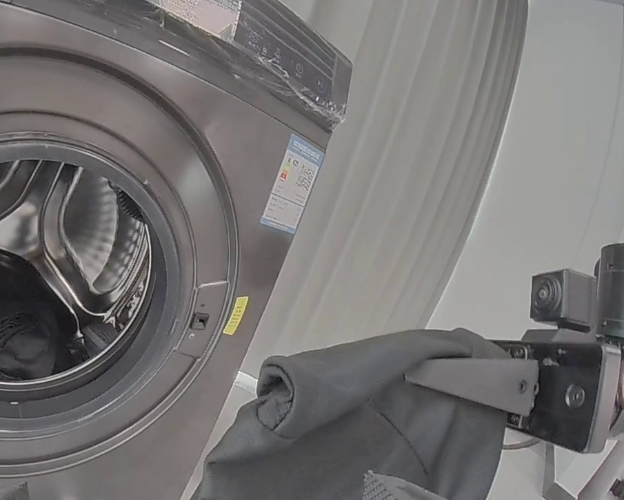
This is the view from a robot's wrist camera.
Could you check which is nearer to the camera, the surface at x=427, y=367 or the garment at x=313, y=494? the garment at x=313, y=494
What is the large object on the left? It is a front-loading washing machine.
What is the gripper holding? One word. Fabric
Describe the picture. A robotic gripper holds a dark grey piece of fabric beside an open front-loading washing machine with dark fabric in its drum, with a pale curtain behind.
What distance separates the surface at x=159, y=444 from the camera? 423 millimeters
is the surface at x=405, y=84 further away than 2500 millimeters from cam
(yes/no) no
